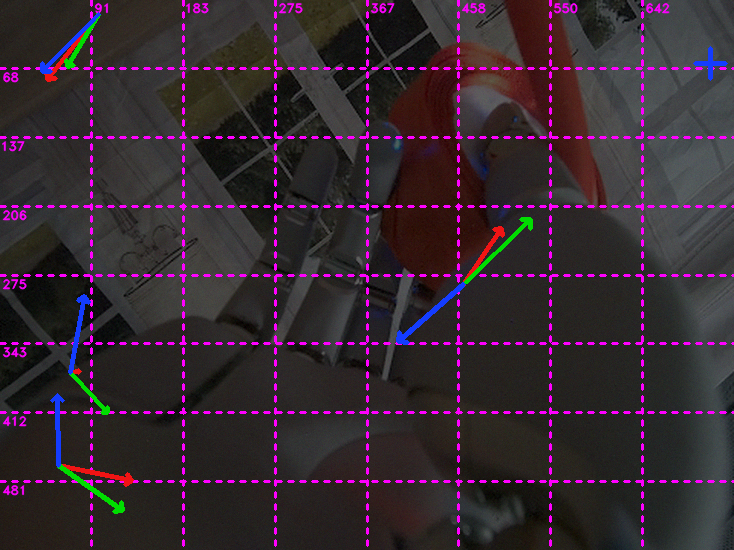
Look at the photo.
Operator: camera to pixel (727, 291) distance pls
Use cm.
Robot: 50.4
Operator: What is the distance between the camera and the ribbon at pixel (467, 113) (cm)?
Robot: 10.8
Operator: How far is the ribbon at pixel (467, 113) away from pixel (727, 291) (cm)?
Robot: 67.6
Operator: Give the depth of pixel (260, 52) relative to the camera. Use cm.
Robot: 45.6
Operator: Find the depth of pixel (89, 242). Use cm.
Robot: 44.6
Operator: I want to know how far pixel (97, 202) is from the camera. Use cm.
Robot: 44.4
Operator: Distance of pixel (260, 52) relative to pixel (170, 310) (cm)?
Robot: 32.8
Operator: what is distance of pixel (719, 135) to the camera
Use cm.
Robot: 49.5
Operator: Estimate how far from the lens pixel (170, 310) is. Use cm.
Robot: 45.2
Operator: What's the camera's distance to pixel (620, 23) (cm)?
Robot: 48.9
